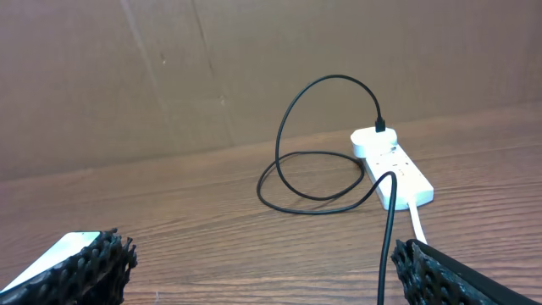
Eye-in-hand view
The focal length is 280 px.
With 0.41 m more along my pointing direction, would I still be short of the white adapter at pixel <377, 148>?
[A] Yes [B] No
[B]
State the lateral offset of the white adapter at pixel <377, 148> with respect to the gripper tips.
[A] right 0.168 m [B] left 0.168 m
[A]
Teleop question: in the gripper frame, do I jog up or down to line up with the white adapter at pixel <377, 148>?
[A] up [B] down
[B]
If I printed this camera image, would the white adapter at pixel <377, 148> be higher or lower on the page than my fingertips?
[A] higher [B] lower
[A]
